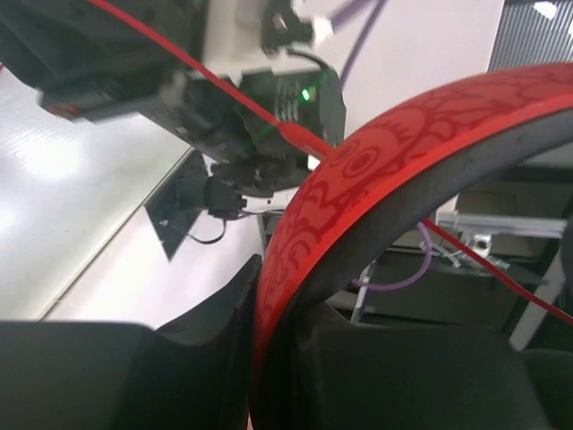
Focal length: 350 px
direct distance the spot at (33, 306)–the red patterned headband seen at (376, 171): 18 inches
the red patterned headband seen at (376, 171) distance from viewpoint: 3 inches
nearer to lens (the spot at (152, 245) / the spot at (237, 236)): The spot at (152, 245)
sensor-to-spot at (29, 284) distance: 15 inches
the spot at (447, 358) vs the spot at (102, 271) closest: The spot at (447, 358)
distance camera to the spot at (33, 306): 15 inches
